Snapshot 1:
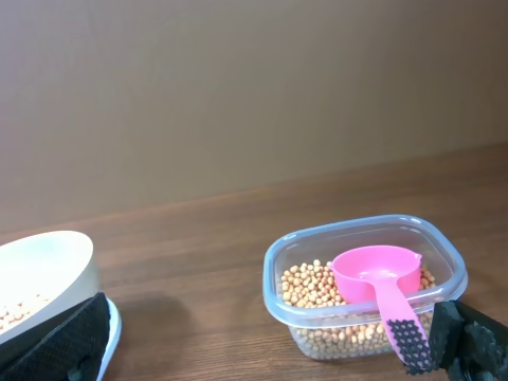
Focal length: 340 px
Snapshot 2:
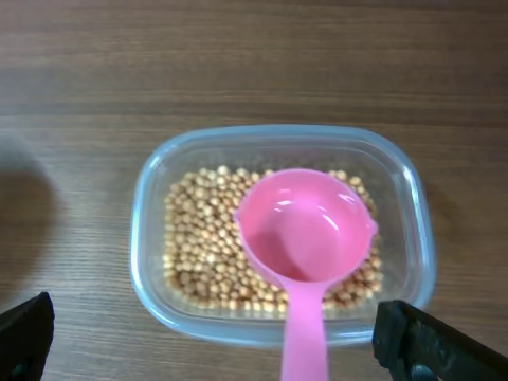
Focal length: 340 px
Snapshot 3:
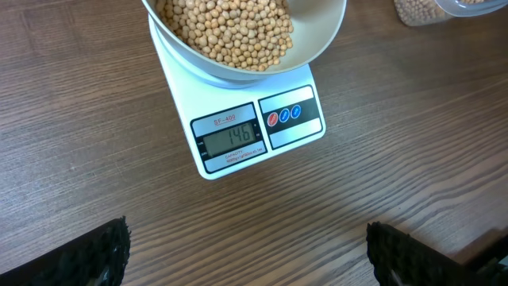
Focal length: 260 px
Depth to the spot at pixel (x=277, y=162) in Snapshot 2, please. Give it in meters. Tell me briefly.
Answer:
It's 0.225 m away.
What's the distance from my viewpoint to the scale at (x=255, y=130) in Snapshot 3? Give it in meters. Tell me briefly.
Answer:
About 0.267 m from the camera.
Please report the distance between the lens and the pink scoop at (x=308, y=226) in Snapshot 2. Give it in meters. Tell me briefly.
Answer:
I'd estimate 0.223 m.
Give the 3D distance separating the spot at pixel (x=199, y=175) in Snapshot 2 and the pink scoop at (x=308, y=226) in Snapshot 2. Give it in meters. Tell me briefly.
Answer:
Close to 0.079 m.
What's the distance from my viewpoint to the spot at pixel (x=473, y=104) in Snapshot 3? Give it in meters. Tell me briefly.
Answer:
The depth is 0.397 m.
